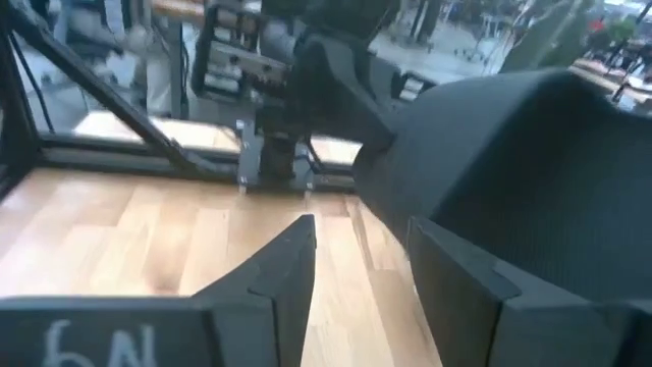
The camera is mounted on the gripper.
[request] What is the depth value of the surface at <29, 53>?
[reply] The camera is 0.413 meters from the surface at <29, 53>.
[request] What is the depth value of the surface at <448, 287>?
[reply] The camera is 0.076 meters from the surface at <448, 287>.
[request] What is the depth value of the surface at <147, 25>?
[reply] The camera is 1.888 meters from the surface at <147, 25>.
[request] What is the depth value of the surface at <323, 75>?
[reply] The camera is 0.207 meters from the surface at <323, 75>.
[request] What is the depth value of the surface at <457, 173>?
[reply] The camera is 0.125 meters from the surface at <457, 173>.
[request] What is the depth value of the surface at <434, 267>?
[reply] The camera is 0.083 meters from the surface at <434, 267>.
